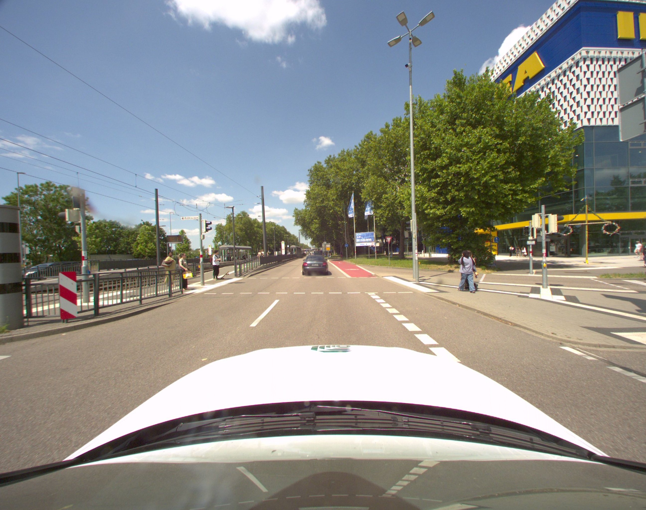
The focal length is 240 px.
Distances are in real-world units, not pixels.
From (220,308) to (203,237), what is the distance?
638cm

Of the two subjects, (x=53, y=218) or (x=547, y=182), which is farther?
(x=53, y=218)

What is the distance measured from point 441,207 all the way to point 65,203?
231 feet

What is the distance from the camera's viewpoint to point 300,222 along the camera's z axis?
6593cm

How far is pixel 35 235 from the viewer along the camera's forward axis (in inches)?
1677

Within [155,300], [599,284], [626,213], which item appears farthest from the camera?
[626,213]

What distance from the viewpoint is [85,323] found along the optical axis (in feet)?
16.9

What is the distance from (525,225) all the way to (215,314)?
42939 mm

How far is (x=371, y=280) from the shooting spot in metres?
13.3

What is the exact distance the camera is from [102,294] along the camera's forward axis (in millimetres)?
5907

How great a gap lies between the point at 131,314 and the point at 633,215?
46.8 m

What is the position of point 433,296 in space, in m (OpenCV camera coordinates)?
(3.68, 1.47, 8.36)

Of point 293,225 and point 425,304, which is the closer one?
point 425,304

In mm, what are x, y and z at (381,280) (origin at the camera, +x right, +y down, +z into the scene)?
(2972, 1464, 13186)

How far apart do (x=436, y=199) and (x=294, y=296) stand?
17.8 m

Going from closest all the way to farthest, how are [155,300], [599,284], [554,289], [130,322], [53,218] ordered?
[130,322] → [155,300] → [554,289] → [599,284] → [53,218]

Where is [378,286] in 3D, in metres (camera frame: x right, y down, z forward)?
(2.29, 1.47, 10.79)

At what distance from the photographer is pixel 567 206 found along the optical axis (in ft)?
165

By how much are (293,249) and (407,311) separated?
199ft

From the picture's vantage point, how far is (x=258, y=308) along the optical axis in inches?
263

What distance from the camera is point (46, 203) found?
43092mm

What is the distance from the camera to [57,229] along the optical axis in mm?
44189
